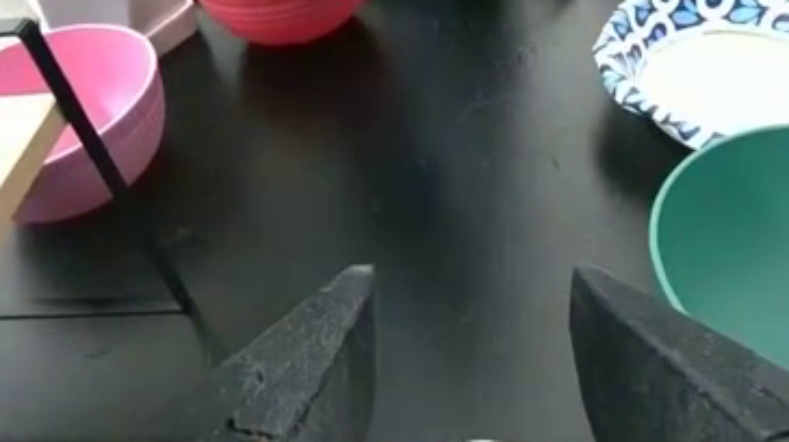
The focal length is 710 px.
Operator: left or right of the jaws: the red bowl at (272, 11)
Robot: Left.
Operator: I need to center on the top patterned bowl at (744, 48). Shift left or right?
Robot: Right.
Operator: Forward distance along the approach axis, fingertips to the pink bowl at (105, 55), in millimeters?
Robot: 382 mm.
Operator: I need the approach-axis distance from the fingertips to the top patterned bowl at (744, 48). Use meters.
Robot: 0.382 m.
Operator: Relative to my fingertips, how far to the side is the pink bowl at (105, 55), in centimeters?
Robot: 22.2 cm to the left.
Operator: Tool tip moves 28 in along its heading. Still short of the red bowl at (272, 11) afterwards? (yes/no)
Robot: No.
